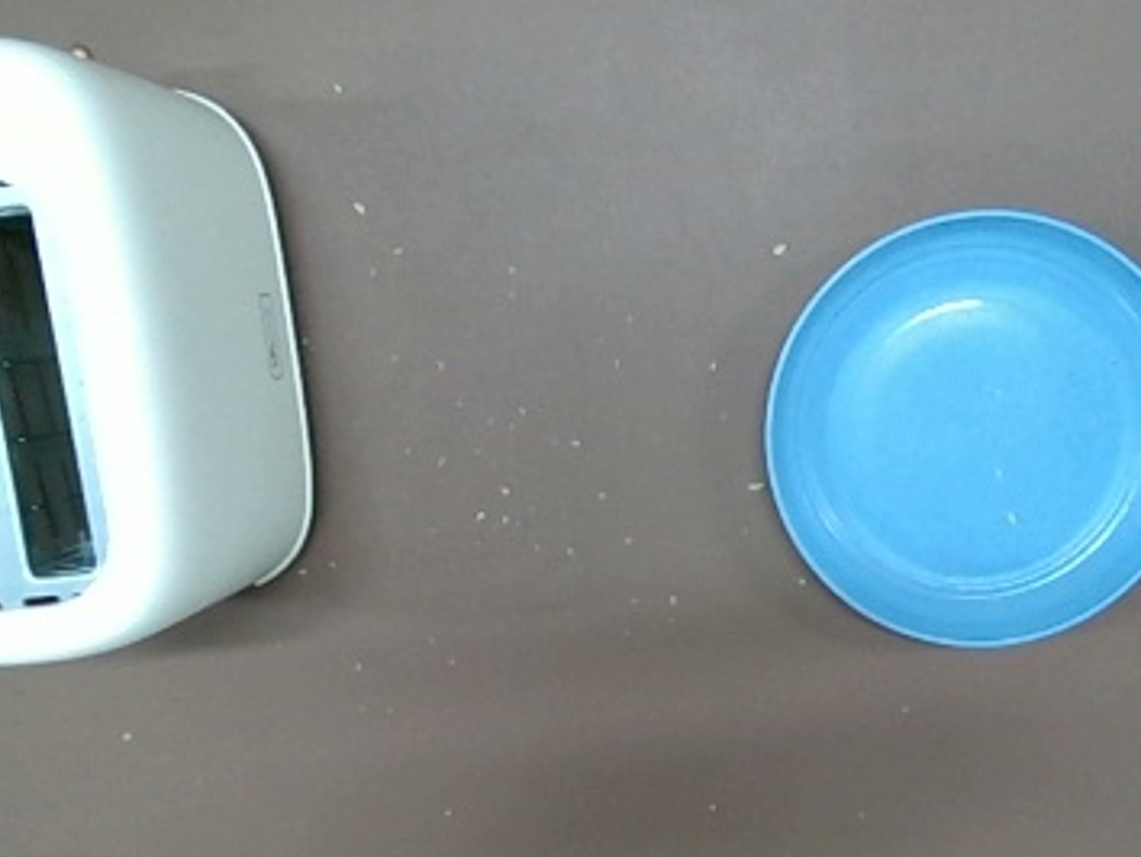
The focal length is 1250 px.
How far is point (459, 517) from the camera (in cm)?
60.3
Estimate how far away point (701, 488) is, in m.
0.598
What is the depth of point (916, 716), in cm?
61.2
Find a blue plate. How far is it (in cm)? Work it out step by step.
Position in the image: (987, 414)
Endpoints: (984, 214), (984, 645)
Size in the image = 645 - 214 = 431 px
True size ≈ 19.8 cm
Distance from the camera = focal length · true size / size in the image = 1250 · 19.8 / 431 = 57.4 cm
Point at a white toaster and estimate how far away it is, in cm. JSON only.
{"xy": [37, 298], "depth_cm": 46.4}
